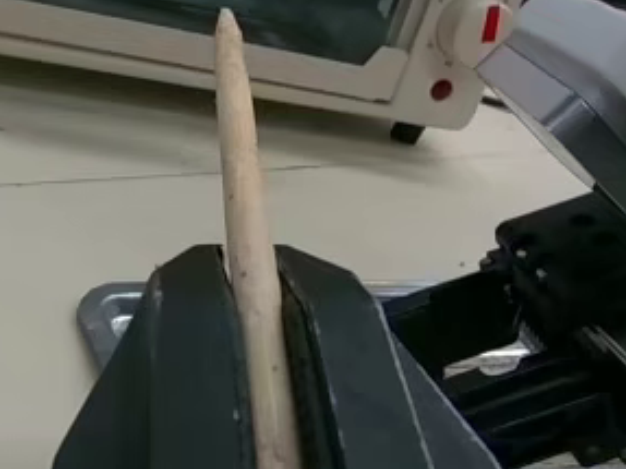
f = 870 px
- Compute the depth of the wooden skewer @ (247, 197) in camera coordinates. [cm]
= 10.2
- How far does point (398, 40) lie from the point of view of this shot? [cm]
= 48.1
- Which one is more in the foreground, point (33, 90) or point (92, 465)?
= point (92, 465)
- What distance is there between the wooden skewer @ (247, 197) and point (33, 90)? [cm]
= 36.5
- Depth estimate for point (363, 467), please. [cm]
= 6.4
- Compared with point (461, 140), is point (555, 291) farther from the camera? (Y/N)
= N
